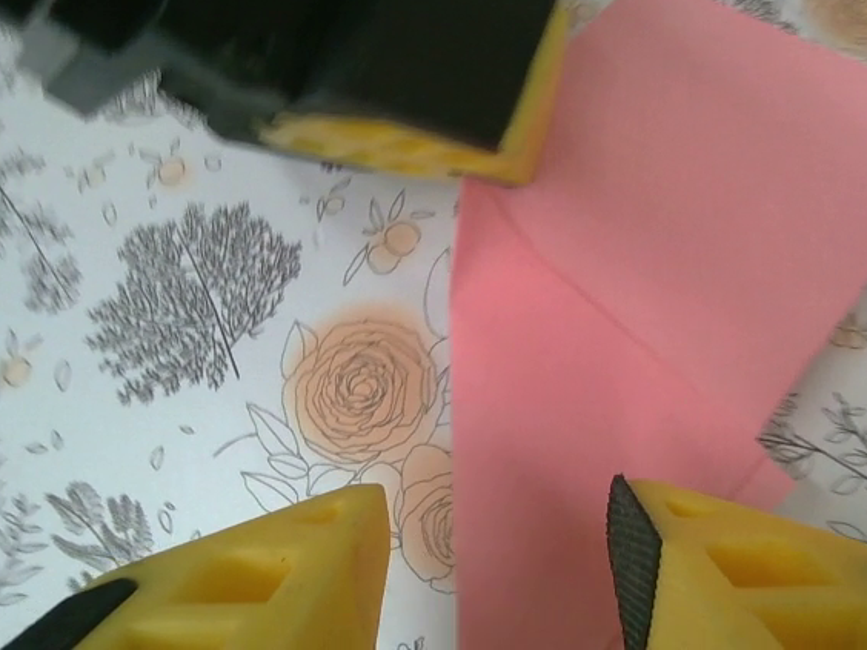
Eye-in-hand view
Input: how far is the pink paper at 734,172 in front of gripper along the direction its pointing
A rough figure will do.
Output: 0.09 m forward.
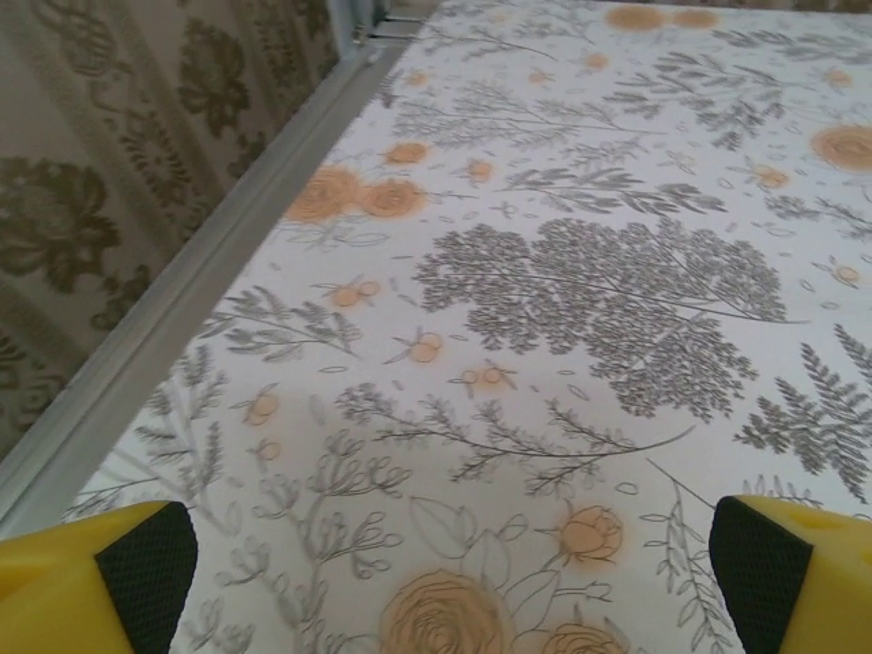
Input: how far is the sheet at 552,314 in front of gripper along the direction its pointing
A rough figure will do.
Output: 0.14 m forward.
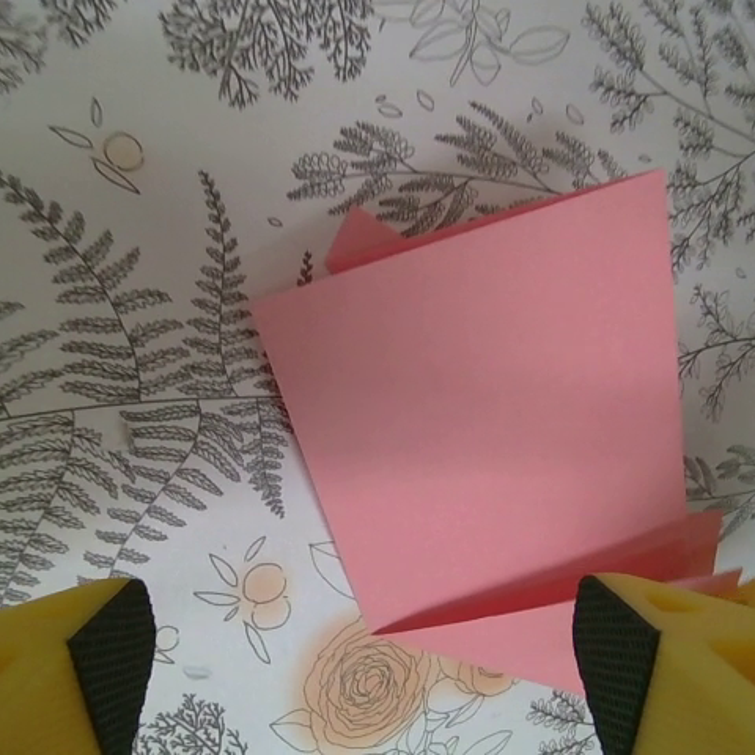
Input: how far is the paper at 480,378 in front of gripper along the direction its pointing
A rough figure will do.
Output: 0.06 m forward.
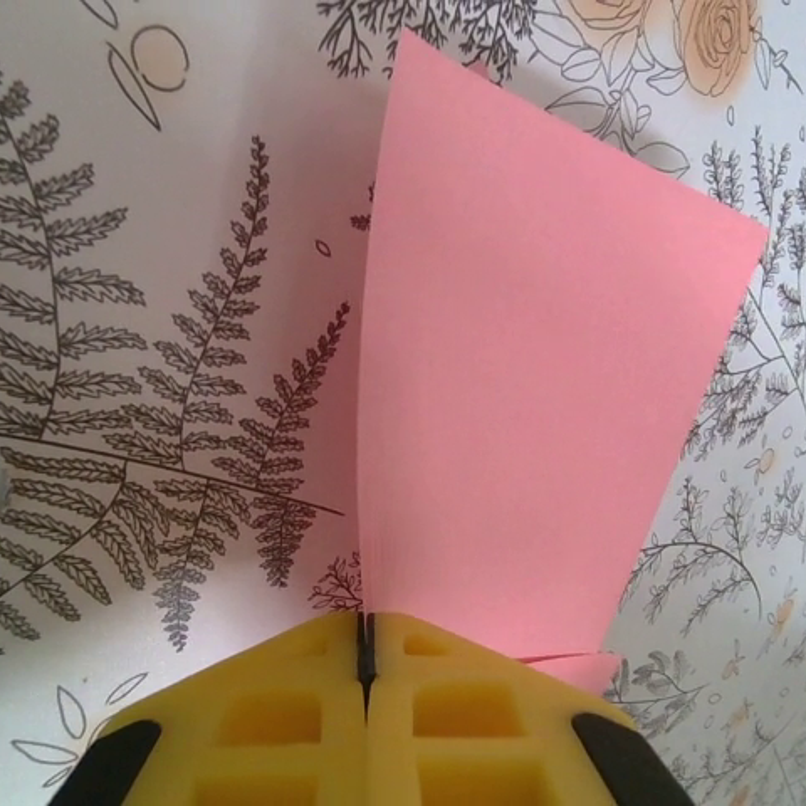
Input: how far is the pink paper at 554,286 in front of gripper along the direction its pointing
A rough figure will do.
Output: 0.05 m forward.
